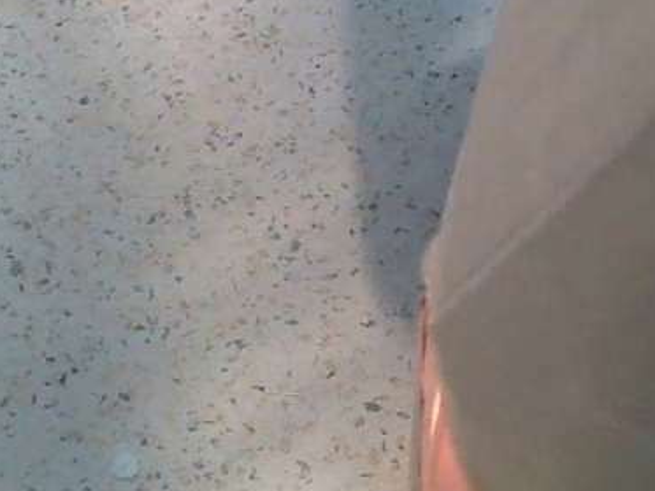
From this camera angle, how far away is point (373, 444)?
200mm

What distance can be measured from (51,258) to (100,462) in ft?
0.217

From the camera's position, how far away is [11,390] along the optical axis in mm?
208

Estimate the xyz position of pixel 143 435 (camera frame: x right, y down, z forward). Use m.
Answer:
(-0.053, 0.055, 0.202)

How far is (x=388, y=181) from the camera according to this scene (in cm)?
23.5

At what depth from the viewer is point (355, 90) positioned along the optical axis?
250 millimetres

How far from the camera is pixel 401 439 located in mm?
200

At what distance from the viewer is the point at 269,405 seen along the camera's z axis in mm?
205

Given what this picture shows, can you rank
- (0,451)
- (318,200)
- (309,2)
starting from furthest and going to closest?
(309,2) → (318,200) → (0,451)

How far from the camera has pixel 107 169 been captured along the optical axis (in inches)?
9.33

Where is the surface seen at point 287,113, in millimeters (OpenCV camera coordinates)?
(-13, -46, 246)

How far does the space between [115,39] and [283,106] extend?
6.5 centimetres

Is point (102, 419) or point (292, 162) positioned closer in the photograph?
point (102, 419)

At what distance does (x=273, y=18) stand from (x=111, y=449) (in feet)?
0.527

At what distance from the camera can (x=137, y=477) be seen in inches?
7.77

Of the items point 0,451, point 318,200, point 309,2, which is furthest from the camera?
point 309,2

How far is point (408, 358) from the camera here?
0.690 feet

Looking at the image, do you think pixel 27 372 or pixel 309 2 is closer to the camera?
pixel 27 372

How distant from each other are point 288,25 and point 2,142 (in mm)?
106

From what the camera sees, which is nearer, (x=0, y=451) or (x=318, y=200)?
(x=0, y=451)

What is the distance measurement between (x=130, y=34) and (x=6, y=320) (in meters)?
0.110

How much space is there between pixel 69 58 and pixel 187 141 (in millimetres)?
53

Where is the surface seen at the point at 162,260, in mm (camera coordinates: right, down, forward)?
(-51, 5, 224)
